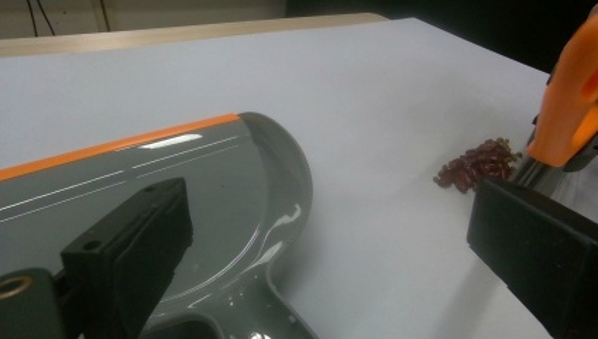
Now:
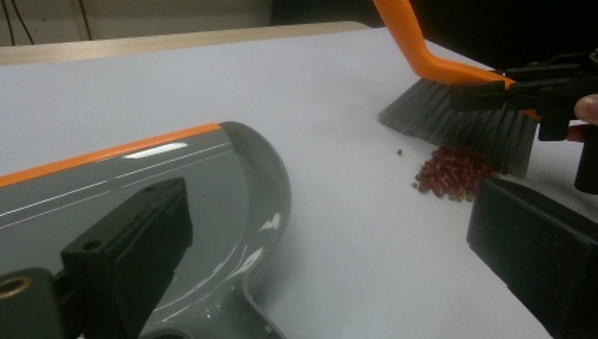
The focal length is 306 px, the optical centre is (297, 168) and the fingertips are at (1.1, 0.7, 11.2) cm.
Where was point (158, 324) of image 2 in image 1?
[183, 310]
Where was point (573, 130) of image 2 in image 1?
out of view
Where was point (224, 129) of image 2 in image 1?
[244, 119]
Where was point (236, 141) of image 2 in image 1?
[255, 132]
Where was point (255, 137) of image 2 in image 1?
[275, 128]
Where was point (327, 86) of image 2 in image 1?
[349, 78]
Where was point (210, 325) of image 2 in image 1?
[234, 312]
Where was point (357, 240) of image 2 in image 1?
[378, 233]
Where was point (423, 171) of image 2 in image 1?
[446, 165]
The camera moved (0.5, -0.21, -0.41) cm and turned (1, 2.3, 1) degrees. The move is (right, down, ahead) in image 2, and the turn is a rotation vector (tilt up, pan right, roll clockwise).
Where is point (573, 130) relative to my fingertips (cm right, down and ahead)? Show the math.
Same point in image 1: out of view, so can't triangulate
Depth by eye: about 23.9 cm
Right of the camera: about 21.8 cm
Down from the camera: about -3.0 cm
Offset = (right, down, depth) - fingertips = (21.8, -3.0, 23.9) - (1.1, 0.7, 11.2) = (20.7, -3.7, 12.7) cm
Would the fingertips close on that exact spot? no
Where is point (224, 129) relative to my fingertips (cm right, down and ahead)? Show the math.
Same point in image 1: (244, 119)
Lens distortion: small
With the camera's turn undone = (244, 119) rotated by (-1, -2.3, -1) degrees = (231, 125)
Disparity in x = 231 - 224 = 7 px, too small to triangulate
Depth by eye: about 24.0 cm
Right of the camera = (x - centre x) * depth / focal length = (224 - 297) * 24.0 / 306 = -5.7 cm
Down from the camera = (y - centre y) * depth / focal length = (129 - 168) * 24.0 / 306 = -3.1 cm
Offset = (right, down, depth) - fingertips = (-5.7, -3.1, 24.0) - (1.1, 0.7, 11.2) = (-6.8, -3.8, 12.8) cm
Would the fingertips close on that exact spot? no
